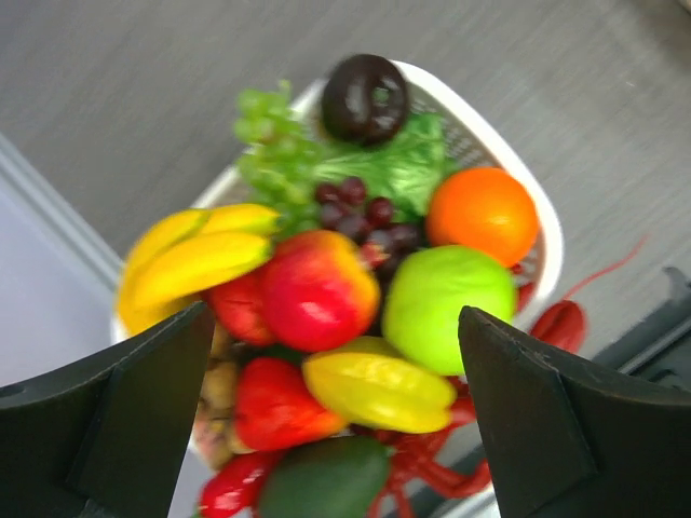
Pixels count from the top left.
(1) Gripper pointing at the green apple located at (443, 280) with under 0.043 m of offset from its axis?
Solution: No
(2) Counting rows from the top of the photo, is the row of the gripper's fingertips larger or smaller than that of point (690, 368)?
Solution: Smaller
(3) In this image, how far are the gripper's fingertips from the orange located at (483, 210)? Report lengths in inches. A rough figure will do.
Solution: 6 in
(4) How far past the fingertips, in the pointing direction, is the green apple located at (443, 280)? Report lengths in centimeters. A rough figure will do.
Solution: 6 cm
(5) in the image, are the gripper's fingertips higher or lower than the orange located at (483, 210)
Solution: Lower
